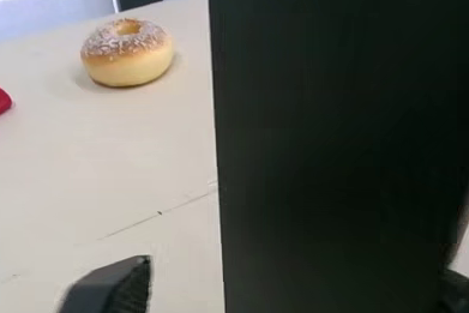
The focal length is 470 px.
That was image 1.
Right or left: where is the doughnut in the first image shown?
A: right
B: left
B
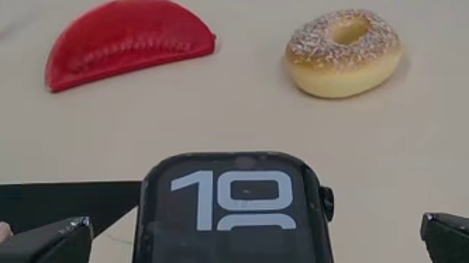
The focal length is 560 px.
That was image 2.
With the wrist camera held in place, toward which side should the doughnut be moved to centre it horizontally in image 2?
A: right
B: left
B
